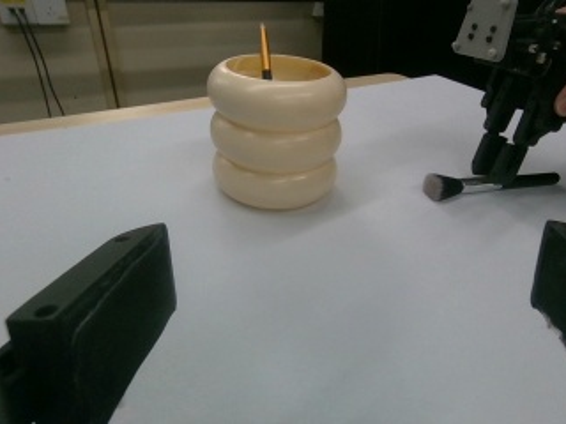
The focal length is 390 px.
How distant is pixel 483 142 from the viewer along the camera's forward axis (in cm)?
33.7

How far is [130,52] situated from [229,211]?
137.3 cm

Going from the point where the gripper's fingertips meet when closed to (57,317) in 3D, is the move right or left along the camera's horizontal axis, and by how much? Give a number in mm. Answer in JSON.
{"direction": "left", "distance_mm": 51}

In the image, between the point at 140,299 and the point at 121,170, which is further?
the point at 121,170

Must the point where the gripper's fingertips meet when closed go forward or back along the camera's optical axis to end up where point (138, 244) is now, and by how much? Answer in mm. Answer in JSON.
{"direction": "back", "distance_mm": 35}

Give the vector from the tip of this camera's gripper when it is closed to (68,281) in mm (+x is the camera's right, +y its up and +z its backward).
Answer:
(-54, -4, 47)

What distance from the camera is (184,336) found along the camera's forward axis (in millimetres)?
205

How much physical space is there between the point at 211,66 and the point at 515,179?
1520 millimetres

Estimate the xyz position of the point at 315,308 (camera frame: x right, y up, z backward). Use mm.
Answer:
(19, -56, -222)

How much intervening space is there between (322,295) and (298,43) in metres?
1.839

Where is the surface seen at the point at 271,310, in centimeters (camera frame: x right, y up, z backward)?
(-0.6, -5.6, -22.1)

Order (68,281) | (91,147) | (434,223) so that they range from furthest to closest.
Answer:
1. (91,147)
2. (434,223)
3. (68,281)

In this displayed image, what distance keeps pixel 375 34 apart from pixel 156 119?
129.3cm

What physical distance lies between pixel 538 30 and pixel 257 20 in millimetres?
1601

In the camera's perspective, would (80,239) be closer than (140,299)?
No

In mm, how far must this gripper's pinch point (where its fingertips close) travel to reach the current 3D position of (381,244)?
169

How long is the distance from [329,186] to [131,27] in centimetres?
138.5

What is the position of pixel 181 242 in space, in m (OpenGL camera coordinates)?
(-0.069, -0.021, -0.268)

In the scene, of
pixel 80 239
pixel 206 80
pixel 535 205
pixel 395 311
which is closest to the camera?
pixel 395 311

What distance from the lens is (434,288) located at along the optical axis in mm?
237

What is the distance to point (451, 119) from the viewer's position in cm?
49.7

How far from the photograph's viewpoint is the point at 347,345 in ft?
0.661

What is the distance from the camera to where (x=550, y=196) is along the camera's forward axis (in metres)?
0.339

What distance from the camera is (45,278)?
0.237 meters

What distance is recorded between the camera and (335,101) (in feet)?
0.879

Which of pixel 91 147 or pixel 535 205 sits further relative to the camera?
pixel 91 147

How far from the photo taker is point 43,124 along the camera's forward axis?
0.465 metres
